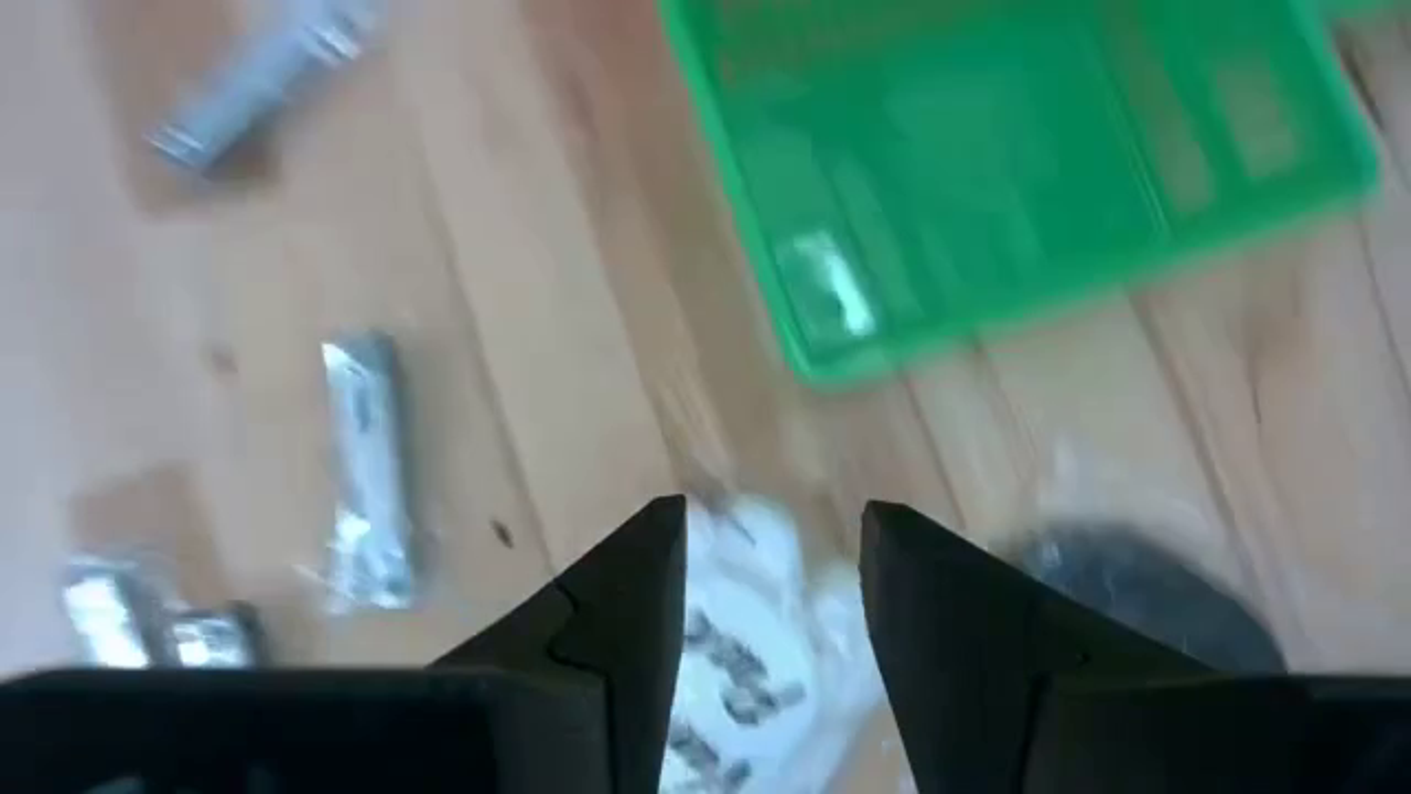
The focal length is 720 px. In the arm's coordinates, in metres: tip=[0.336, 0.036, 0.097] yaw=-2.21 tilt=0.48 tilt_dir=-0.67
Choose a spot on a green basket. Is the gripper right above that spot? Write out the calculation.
Green basket: pixel (986, 153)
Where the gripper would land: (742, 505)
Offset right in the image ≈ 0.080 m
Offset up in the image ≈ 0.110 m
Image right, in the arm's axes = (cos(yaw), sin(yaw)) = (cos(-2.21), sin(-2.21)) = (-0.597, -0.803)
Image up, in the arm's axes = (-sin(yaw), cos(yaw)) = (0.803, -0.597)
Move = offset right × image right + offset up × image up = 0.080 × (-0.597, -0.803) + 0.110 × (0.803, -0.597) = (0.041, -0.130) m
Goal = tip + move = (0.336, 0.036) + (0.041, -0.130) = (0.377, -0.094) m
Length of the move = √(0.041² + (-0.130)²) = 0.136 m
Lined up (within 0.02 m)? 0.136 ≥ 0.02, so no
